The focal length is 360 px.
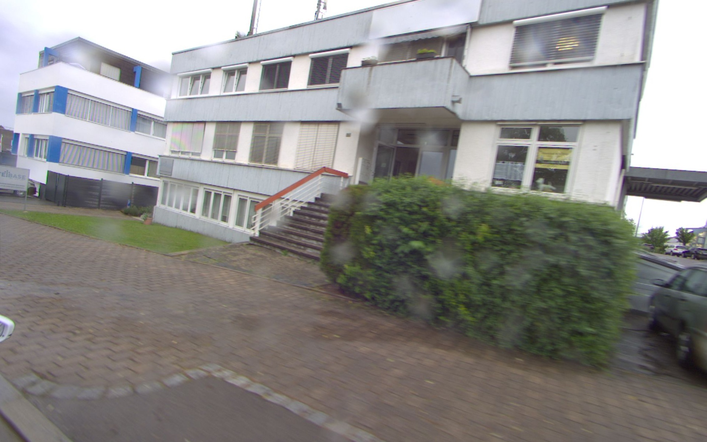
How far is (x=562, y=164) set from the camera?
31.7 ft

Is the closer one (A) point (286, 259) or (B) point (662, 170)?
(A) point (286, 259)

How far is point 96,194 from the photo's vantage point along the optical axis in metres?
23.6

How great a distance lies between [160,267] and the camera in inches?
288

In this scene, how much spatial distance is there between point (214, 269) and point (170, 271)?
95cm

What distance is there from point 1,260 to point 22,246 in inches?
77.2

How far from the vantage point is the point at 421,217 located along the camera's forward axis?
5.68 m

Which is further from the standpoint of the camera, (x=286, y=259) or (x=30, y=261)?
(x=286, y=259)

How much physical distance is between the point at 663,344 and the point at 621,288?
2826 millimetres

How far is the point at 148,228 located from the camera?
1769cm

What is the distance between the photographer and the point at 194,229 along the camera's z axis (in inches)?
783

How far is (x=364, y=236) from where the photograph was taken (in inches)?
241

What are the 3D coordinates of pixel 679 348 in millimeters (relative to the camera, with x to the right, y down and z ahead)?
(5283, 1846, 5922)

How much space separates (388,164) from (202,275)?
11.8 m

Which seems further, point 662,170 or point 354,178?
point 662,170

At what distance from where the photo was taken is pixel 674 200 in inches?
763

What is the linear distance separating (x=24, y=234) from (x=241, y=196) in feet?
29.1

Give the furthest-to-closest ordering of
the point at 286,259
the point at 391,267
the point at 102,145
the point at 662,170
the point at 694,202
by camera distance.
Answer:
the point at 102,145 > the point at 694,202 > the point at 662,170 > the point at 286,259 > the point at 391,267

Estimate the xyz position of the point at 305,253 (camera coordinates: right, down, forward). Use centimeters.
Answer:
(-124, 54, 910)

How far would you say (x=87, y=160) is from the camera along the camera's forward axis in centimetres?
2618

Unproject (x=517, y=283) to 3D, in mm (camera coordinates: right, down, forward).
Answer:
(2167, 675, 4857)

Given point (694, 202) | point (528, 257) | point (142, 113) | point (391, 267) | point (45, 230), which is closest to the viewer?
point (528, 257)

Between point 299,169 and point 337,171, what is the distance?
3.04 metres
